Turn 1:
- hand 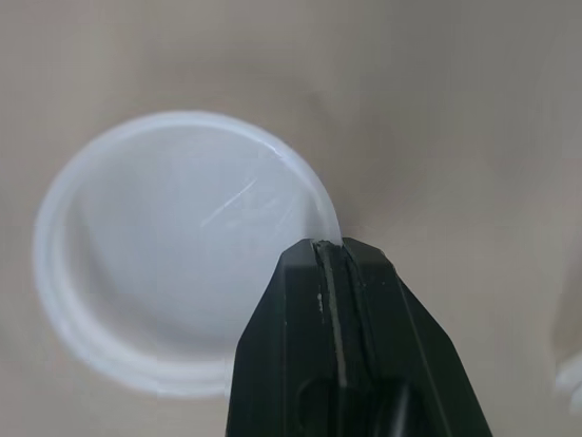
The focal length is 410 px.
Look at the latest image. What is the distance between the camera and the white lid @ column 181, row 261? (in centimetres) 10.8
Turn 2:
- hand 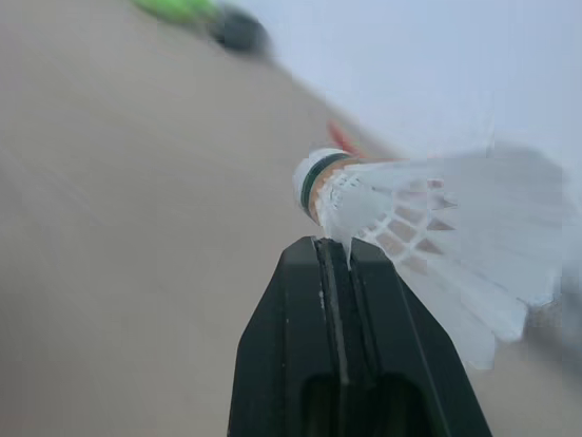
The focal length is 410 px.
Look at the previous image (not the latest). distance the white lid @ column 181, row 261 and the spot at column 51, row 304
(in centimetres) 3.4
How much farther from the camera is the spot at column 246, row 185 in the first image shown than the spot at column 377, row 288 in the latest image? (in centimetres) 3.2
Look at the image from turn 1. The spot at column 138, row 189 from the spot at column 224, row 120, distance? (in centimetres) 2.7
